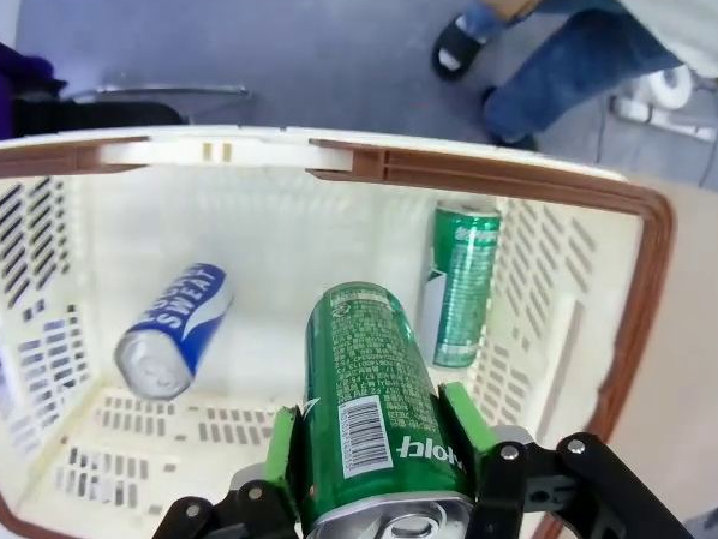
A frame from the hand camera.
Quick one: depth of point (677, 157)?
1: 352.4 cm
2: 183.2 cm
3: 677.8 cm
4: 95.3 cm
Answer: 4
Quick one: depth of point (313, 439)?
1: 11.7 cm
2: 21.2 cm
3: 38.3 cm
4: 69.4 cm
Answer: 1
Quick one: depth of point (351, 143)?
1: 64.8 cm
2: 30.7 cm
3: 14.6 cm
Answer: 3
